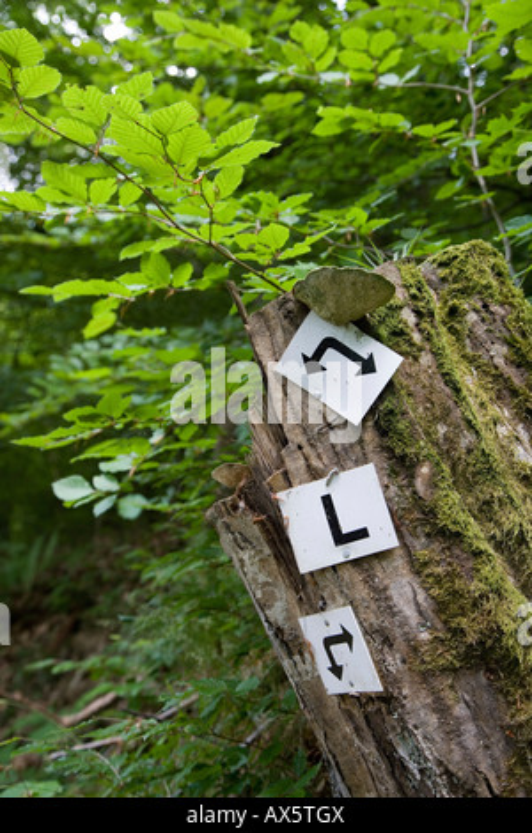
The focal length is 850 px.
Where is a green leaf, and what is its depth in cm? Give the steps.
Pixel: (245, 153)
Endpoints: (210, 165), (277, 142)
Size in pixels = sqrt((277 - 210)^2 + (165 - 142)^2) = 71 px
Real size ≈ 6.6 cm
Distance = focal length * real size / size in pixels = 850 * 6.6 / 71 = 79.0 cm
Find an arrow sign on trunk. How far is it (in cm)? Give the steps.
Pixel: (346, 651)
Endpoints: (318, 614), (362, 692)
Size in pixels = sqrt((362 - 318)^2 + (692 - 614)^2) = 90 px
Real size ≈ 8.1 cm
Distance = focal length * real size / size in pixels = 850 * 8.1 / 90 = 76.5 cm
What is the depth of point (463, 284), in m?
0.892
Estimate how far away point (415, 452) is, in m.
0.772
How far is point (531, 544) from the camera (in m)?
0.806
